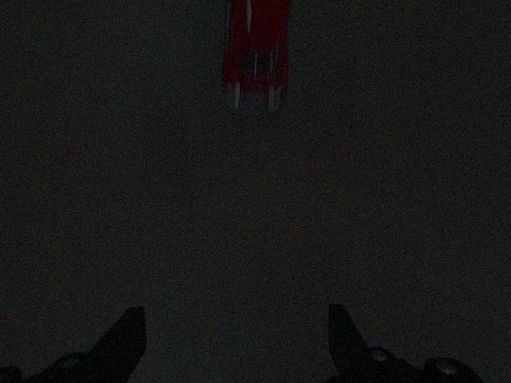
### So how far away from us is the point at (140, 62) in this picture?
21.7 centimetres

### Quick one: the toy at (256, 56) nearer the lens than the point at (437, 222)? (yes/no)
yes

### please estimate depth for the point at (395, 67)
23.6 centimetres

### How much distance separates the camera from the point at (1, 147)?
21.4 centimetres

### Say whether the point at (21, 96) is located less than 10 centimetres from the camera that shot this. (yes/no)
no

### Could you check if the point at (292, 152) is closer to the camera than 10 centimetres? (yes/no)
no

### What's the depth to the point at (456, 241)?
25.8 centimetres

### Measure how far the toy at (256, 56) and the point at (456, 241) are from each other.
22.1 centimetres

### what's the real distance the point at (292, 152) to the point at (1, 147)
20.6 centimetres

